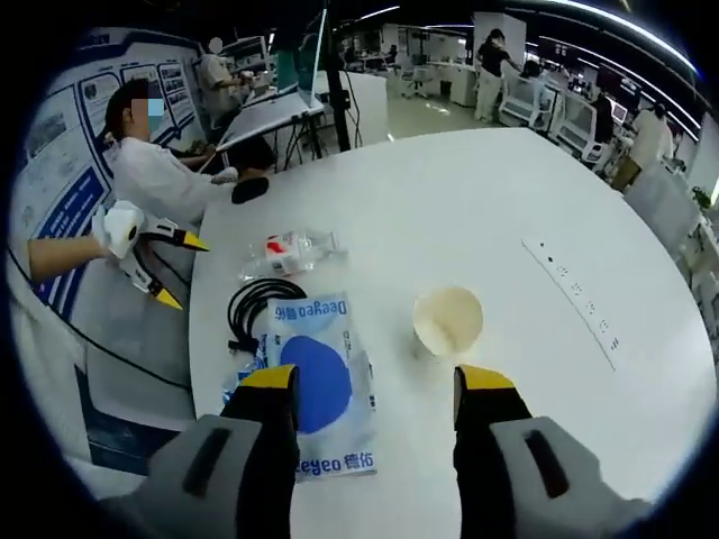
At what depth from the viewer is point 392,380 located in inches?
9.52

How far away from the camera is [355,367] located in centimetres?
23.8

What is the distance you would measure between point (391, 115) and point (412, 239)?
3.290m

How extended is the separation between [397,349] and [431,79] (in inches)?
184.30

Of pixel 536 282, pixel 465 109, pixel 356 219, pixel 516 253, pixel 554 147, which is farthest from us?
pixel 465 109

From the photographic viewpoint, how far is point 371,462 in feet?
0.548

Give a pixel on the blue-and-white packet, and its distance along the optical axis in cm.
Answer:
(320, 393), 21.0 cm

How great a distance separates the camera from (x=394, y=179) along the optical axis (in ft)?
1.574

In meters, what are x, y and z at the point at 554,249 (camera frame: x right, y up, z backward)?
(0.327, 0.023, -0.330)

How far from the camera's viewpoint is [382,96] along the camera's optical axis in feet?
5.349

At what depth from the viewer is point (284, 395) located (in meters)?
0.079

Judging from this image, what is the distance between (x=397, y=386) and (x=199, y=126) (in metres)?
4.450

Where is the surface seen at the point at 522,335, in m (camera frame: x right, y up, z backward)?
(0.197, -0.094, -0.253)

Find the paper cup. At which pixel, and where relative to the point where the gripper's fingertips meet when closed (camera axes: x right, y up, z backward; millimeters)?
(447, 320), offset (61, 1, -84)

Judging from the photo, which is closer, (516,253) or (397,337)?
(397,337)

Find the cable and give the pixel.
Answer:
(261, 309)

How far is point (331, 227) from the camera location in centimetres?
40.2

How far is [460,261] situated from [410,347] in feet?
0.494

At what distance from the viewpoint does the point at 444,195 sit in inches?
17.07

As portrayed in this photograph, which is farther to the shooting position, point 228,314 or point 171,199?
point 171,199
